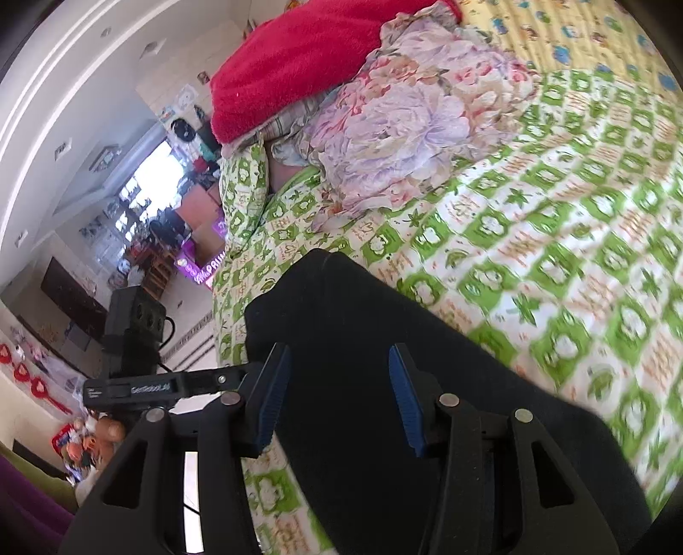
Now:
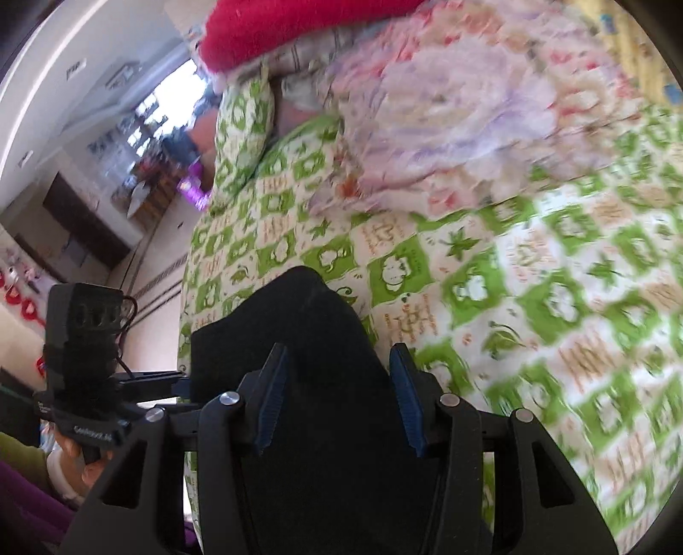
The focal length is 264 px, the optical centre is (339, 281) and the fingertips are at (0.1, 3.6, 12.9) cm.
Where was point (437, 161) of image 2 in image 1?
[392, 176]
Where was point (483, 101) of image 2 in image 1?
[414, 128]
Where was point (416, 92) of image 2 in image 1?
[369, 134]
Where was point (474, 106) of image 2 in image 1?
[408, 133]
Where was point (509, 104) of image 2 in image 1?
[432, 124]
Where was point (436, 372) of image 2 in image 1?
[420, 288]
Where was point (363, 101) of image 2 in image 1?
[335, 149]
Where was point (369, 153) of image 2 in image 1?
[346, 182]
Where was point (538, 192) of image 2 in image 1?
[462, 171]
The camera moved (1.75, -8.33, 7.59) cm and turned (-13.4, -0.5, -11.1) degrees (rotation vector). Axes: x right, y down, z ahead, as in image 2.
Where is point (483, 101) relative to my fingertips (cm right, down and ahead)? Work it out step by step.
Match in image 1: (414, 128)
Lens distortion: too large to triangulate
Depth ≈ 16.4 cm
Right of the camera ≈ 12.6 cm
Down from the camera ≈ -15.7 cm
Offset = (right, down, depth) - fingertips = (12.6, -15.7, 16.4) - (0.1, 3.6, 12.9) = (12.5, -19.3, 3.5) cm
If I closed now, would that point be between the fingertips? no
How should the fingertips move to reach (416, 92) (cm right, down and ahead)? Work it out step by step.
Match in image 1: (369, 134)
Lens distortion: too large to triangulate
Depth ≈ 18.2 cm
Right of the camera ≈ 6.9 cm
Down from the camera ≈ -16.8 cm
Offset = (right, down, depth) - fingertips = (6.9, -16.8, 18.2) - (0.1, 3.6, 12.9) = (6.8, -20.4, 5.3) cm
If I closed now, would that point be between the fingertips? no
